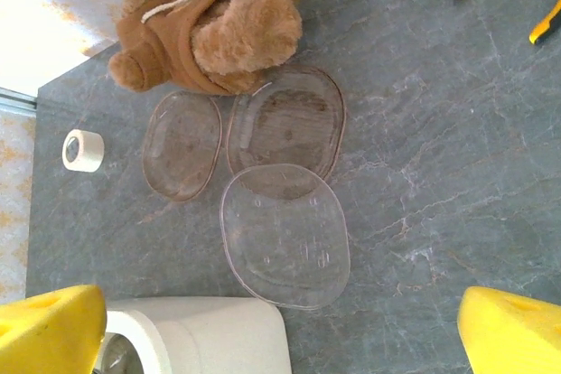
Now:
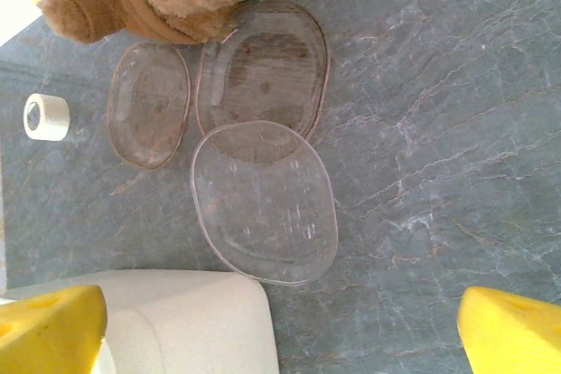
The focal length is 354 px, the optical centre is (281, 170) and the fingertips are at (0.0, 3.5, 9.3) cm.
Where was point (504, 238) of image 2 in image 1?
[492, 270]
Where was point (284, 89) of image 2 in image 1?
[305, 137]
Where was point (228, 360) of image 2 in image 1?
out of view
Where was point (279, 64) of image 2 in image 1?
[301, 115]
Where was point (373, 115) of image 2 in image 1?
[381, 162]
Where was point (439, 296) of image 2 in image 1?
[438, 320]
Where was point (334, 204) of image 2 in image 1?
[347, 237]
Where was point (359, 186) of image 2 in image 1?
[369, 222]
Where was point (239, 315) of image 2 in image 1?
[260, 335]
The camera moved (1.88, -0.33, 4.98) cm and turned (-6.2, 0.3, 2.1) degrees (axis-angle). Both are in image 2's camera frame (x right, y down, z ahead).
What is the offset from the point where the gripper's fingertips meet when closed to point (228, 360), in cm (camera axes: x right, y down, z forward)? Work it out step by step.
In image 1: out of view, so can't triangulate
Depth by eye ≈ 26.5 cm
Right of the camera ≈ -4.1 cm
Down from the camera ≈ 14.4 cm
From the fingertips = (right, down, depth) − fingertips = (-4.1, 14.4, 26.5) − (0.0, 3.5, 9.3) = (-4.1, 10.9, 17.2) cm
Would the fingertips close on that exact spot? no
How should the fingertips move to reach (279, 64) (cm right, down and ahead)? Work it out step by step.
In image 1: (301, 115)
Lens distortion: small
Without the rotation = (301, 115) rotated by (6.2, -0.3, -2.1) degrees = (297, 74)
Shift in x = 297 − 279 = 18 px
Pixels from centre = 297 − 281 = 16 px
Depth = (focal length × move right − pixels from centre × move ahead) ÷ shift = (354 × 1.88 − 16 × 4.98) ÷ 18 = (665.52 − 79.68) ÷ 18 = 585.84 ÷ 18 = 32.5 cm
Right of the camera = (x − centre x) × depth ÷ focal length = (279 − 281) × 32.5 ÷ 354 = -0.2 cm
Down from the camera = (y − centre y) × depth ÷ focal length = (64 − 170) × 32.5 ÷ 354 = -9.7 cm
From the fingertips = (right, down, depth) − fingertips = (-0.2, -9.7, 32.5) − (0.0, 3.5, 9.3) = (-0.2, -13.2, 23.2) cm
Would the fingertips close on that exact spot? no
